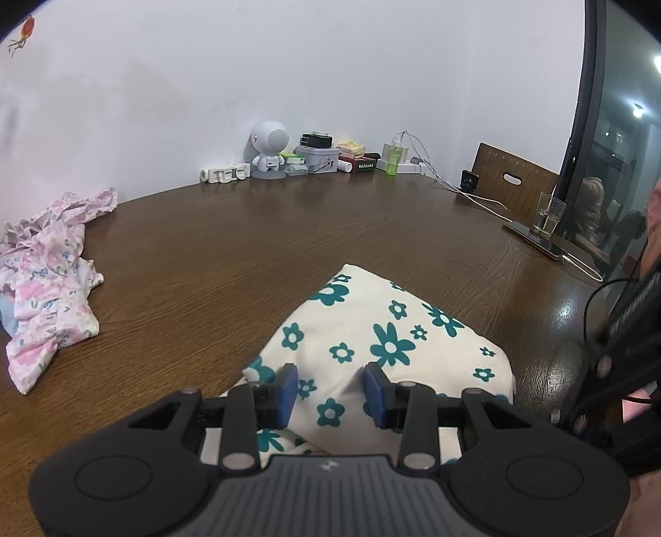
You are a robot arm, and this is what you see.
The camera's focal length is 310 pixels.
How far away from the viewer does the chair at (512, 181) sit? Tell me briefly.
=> Its depth is about 104.8 centimetres.
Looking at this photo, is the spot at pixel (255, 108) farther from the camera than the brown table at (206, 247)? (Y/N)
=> Y
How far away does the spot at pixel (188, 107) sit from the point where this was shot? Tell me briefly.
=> The spot at pixel (188, 107) sits about 45.9 centimetres away.
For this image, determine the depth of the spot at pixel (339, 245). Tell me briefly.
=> About 38.4 centimetres from the camera.
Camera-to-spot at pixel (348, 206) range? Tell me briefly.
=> About 52.3 centimetres from the camera.
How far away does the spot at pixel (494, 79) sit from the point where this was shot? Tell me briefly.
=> Close to 103.5 centimetres.
